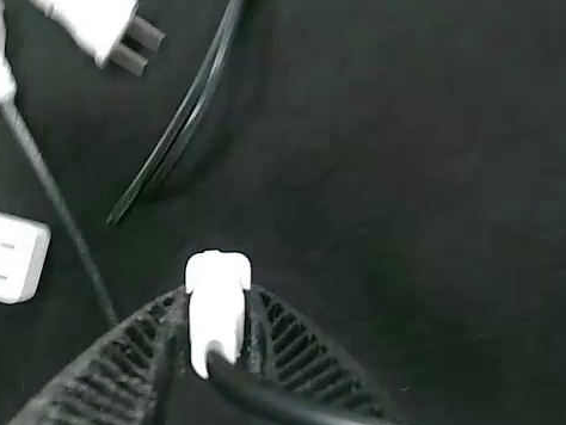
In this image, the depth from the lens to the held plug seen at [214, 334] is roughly 11.8 centimetres.
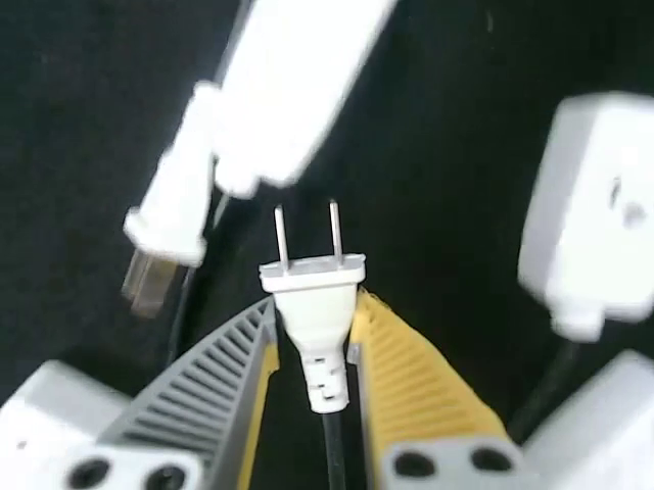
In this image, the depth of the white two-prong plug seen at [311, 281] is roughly 10.8 centimetres.
